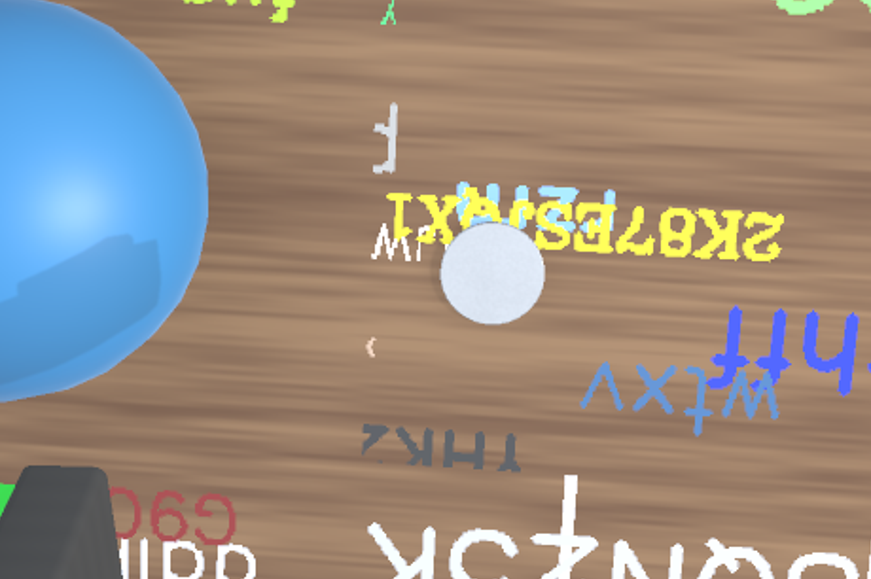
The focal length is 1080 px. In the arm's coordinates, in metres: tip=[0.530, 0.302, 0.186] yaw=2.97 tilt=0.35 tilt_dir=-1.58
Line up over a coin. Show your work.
Coin: at (493, 273)
Spot straight below the gripper: (507, 245)
Offset right in the picture ≈ -0.003 m
Offset up in the picture ≈ -0.006 m
Picture right, in the arm's axes = (cos(yaw), sin(yaw)) = (cos(2.97), sin(2.97)) = (-0.985, 0.171)
Picture up, in the arm's axes = (-sin(yaw), cos(yaw)) = (-0.171, -0.985)
Move = offset right * picture right + offset up * picture up = -0.003 * (-0.985, 0.171) + (-0.006) * (-0.171, -0.985) = (0.004, 0.005) m
Goal = tip + move = (0.530, 0.302) + (0.004, 0.005) = (0.534, 0.307) m
Distance to move = sqrt(0.004^2 + 0.005^2) = 0.006 m
Lined up before moving (within 0.02 m)? 0.006 < 0.02, so yes
